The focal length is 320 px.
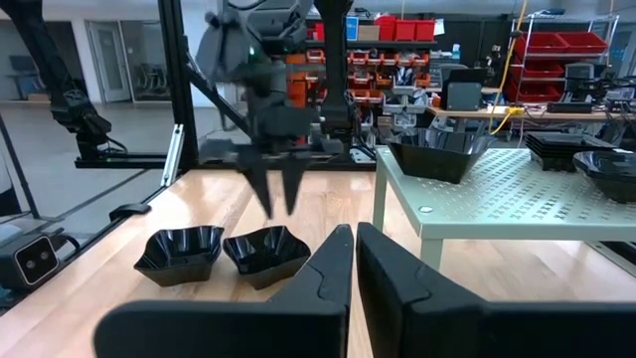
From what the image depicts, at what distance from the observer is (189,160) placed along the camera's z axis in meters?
0.762

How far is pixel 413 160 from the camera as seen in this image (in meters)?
0.319

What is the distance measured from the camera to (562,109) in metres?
2.464

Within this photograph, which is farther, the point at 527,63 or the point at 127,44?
the point at 127,44

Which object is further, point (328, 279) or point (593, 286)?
point (593, 286)

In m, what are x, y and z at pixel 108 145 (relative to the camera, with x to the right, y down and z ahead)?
(-0.530, -0.089, 0.816)

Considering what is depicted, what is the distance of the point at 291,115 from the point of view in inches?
14.45

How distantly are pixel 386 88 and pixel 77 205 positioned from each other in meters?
2.557

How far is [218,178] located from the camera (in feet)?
2.361

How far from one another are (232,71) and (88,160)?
0.618m

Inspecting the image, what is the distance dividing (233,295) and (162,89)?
13.721ft

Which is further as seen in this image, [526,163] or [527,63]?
[527,63]

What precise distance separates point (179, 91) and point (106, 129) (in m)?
0.231

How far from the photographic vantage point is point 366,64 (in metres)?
2.313

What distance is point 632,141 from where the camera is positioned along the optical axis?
2.511m

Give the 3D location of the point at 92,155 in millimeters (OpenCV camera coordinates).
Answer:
(-535, -60, 763)

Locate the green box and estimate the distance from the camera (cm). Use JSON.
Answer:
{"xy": [497, 203], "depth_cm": 25.7}

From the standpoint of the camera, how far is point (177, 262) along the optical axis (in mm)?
395
